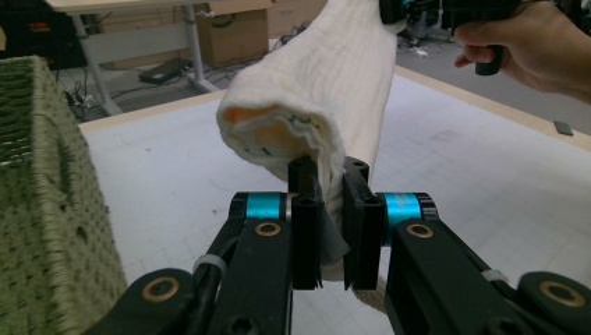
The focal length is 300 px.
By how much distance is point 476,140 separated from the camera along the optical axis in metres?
0.444

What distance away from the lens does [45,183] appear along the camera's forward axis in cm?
17.1

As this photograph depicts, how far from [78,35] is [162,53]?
892mm

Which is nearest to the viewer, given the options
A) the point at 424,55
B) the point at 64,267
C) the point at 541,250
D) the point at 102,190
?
the point at 64,267

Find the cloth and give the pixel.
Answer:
(314, 91)

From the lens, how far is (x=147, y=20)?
85.61 inches

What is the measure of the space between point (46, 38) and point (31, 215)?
2518 mm

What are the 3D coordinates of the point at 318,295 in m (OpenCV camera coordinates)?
(0.019, 0.104, 0.246)

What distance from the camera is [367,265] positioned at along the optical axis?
8.6 cm

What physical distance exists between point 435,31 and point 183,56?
8.800 ft

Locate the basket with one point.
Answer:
[43,231]

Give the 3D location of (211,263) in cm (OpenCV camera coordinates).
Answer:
(-1.9, 2.1, 6.6)

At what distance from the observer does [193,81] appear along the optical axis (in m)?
2.122

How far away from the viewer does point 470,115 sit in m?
0.508

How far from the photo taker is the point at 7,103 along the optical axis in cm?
32.0

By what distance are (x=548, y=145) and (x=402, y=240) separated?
0.509m

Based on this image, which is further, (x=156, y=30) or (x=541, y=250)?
(x=156, y=30)

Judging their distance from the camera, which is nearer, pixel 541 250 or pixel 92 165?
pixel 541 250

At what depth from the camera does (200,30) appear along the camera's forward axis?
232.1cm
